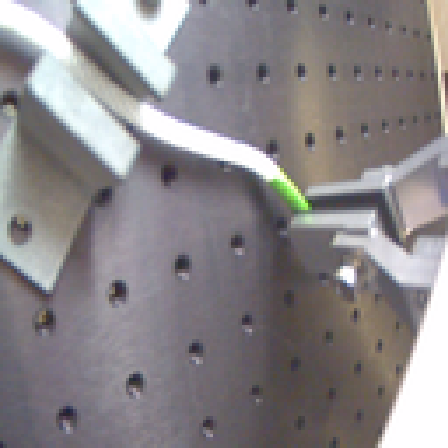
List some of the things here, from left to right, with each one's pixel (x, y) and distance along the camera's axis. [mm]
- gray metal bracket: [61, 148]; 91 mm
- gray metal bracket: [127, 40]; 86 mm

